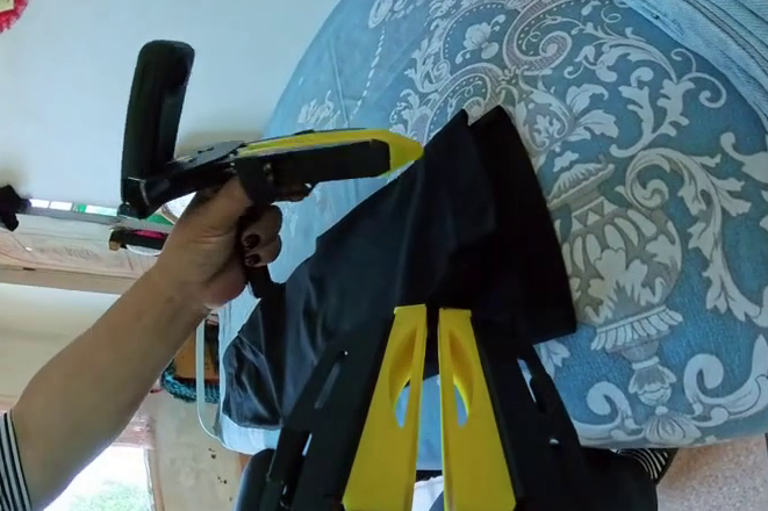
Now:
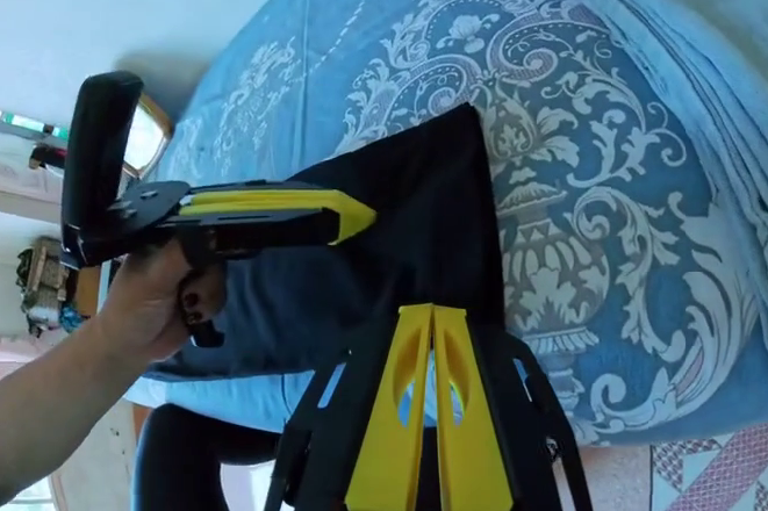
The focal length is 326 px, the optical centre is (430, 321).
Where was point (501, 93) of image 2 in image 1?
[526, 87]
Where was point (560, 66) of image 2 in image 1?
[575, 44]
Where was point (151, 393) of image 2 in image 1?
[251, 439]
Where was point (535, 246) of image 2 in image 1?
[593, 230]
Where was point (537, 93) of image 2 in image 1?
[560, 76]
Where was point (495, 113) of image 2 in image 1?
[525, 107]
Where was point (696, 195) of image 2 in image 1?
[749, 131]
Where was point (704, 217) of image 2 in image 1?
[764, 152]
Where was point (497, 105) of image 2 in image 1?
[525, 99]
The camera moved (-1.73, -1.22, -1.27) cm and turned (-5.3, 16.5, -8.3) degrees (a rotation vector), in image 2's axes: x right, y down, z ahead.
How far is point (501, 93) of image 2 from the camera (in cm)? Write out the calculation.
Same point in image 1: (526, 87)
Lens distortion: too large to triangulate
Estimated depth ≈ 24.3 cm
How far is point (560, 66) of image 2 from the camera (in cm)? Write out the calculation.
Same point in image 1: (575, 44)
Lens distortion: too large to triangulate
Estimated depth ≈ 21.6 cm
